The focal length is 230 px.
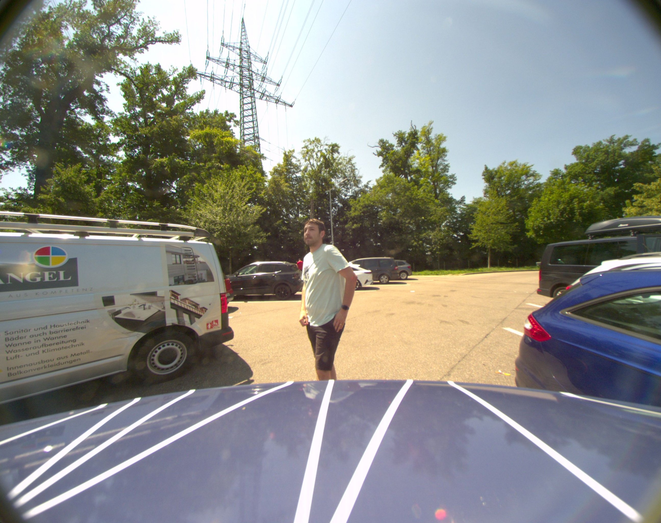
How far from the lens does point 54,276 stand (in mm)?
2454

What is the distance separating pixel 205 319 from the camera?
3.37 m

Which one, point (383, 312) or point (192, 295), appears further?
point (383, 312)

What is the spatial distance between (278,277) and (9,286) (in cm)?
734

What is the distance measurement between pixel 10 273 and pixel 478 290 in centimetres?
1394

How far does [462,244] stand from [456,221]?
3571mm

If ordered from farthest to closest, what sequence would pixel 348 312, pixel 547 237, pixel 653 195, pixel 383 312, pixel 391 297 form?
pixel 547 237
pixel 653 195
pixel 391 297
pixel 383 312
pixel 348 312

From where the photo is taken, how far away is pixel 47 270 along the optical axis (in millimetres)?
2435

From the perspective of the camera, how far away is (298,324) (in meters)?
2.25

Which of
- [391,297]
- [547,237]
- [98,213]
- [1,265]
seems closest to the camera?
[1,265]

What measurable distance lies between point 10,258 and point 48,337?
846mm

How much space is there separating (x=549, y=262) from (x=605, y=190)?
201ft

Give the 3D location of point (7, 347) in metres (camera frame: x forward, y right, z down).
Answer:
(2.16, -3.02, 0.78)

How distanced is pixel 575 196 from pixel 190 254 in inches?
1394

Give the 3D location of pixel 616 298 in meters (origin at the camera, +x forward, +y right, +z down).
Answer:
(1.52, 1.87, 0.23)

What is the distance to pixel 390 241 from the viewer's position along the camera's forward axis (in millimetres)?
26939

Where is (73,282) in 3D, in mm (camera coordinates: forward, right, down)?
(2542, -2829, 205)

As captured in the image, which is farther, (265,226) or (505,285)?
(265,226)

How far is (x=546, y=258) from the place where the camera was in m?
7.09

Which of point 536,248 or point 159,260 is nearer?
point 159,260

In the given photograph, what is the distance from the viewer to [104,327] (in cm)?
263

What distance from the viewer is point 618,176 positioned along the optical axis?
44959mm

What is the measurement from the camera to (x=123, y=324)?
2745 millimetres
